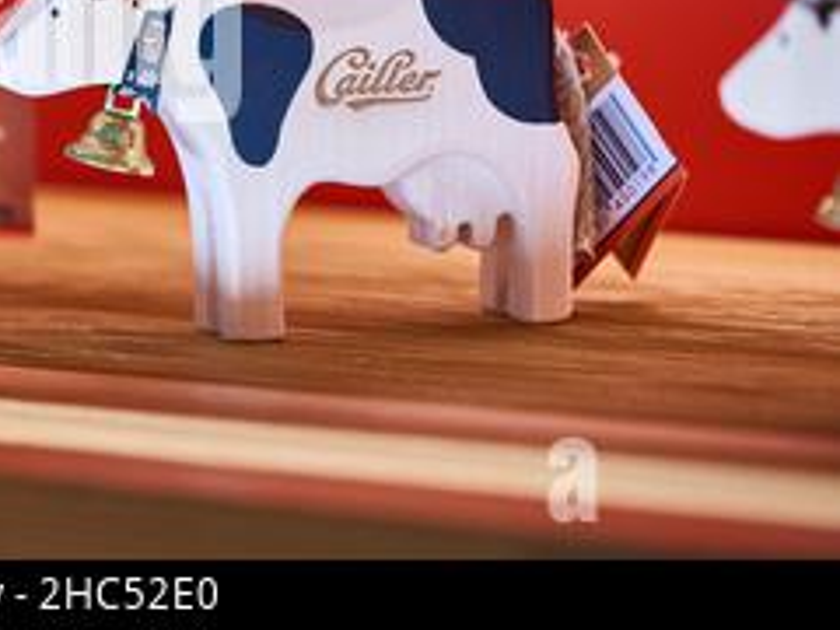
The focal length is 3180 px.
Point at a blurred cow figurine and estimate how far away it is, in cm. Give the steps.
Pixel: (327, 103)
Edge pixels: (12, 19), (579, 180)
Size in the image = √((579 - 12)² + (180 - 19)²) = 589 px
Actual size ≈ 12.6 cm
Depth = focal length × actual size / size in the image = 3180 × 12.6 / 589 = 68.0 cm
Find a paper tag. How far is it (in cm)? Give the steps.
Pixel: (621, 162)
Edge pixels: (593, 29), (635, 274)
Size in the image = √((635 - 593)² + (274 - 29)²) = 249 px
Actual size ≈ 5.6 cm
Depth = focal length × actual size / size in the image = 3180 × 5.6 / 249 = 71.5 cm
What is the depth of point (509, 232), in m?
0.698
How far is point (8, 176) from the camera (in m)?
0.798
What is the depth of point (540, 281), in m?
0.692
